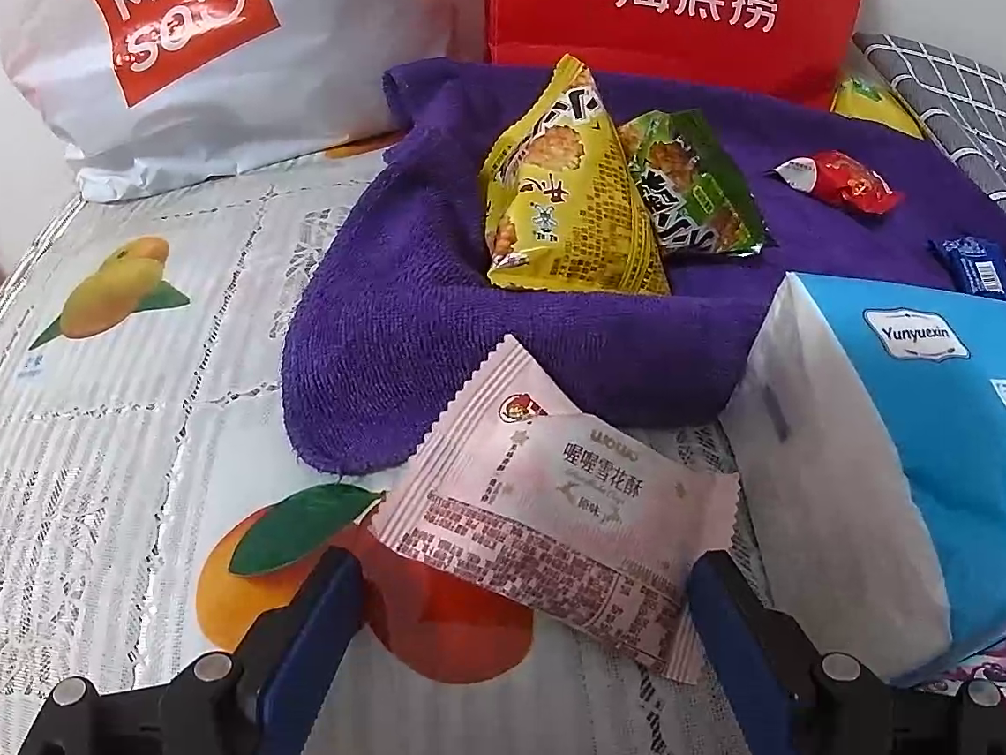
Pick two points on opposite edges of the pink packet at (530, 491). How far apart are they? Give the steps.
Physical span ≈ 6.7 cm
Edge pixels: (430, 429), (684, 588)
Apparent span = √((684 - 430)² + (588 - 429)²) = 300 px
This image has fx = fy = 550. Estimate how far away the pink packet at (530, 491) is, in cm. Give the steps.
Depth = focal length · physical span / apparent span = 550 · 6.7 / 300 = 12.3 cm
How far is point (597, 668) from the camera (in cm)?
11.0
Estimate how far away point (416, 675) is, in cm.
10.7
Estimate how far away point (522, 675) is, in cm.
10.9
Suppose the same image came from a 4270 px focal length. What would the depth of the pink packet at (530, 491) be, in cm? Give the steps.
Depth = focal length · physical span / apparent span = 4270 · 6.7 / 300 = 95.4 cm
